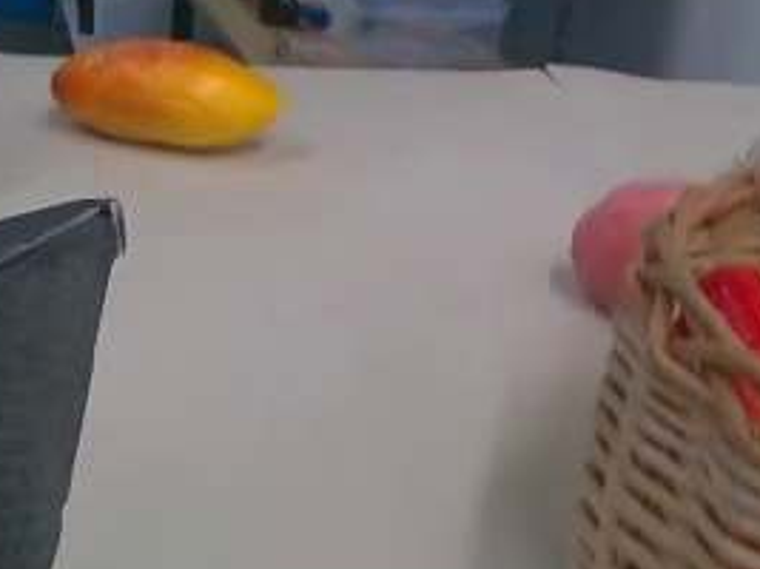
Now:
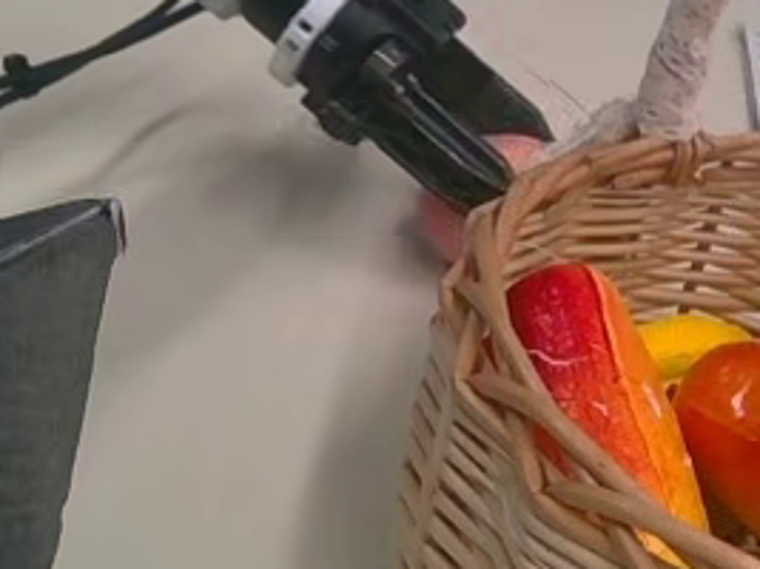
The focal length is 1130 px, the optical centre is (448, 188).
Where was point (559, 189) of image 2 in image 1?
[725, 205]
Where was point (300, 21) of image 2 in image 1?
moved
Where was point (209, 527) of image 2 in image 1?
[382, 541]
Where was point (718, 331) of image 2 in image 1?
out of view
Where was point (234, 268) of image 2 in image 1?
[389, 320]
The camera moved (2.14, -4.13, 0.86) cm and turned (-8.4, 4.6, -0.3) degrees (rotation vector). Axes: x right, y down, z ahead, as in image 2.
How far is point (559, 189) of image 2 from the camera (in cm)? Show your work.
In image 1: (725, 205)
Lens distortion: small
Without the rotation = (725, 205) rotated by (8.4, -4.6, 0.3) degrees = (633, 41)
Disparity in y = 41 - 189 = -148 px
Pixels from centre = 41 - 188 = -147 px
Depth = (focal length × move down - pixels from centre × move ahead) / disparity = (1130 × (-4.13) - (-147) × 0.86) / (-148) = (-4666.9 - (-126.42)) / (-148) = -4540.48 / (-148) = 30.7 cm
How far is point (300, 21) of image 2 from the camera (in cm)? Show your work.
In image 1: it moved, so can't triangulate
Estimated depth ≈ 38.5 cm
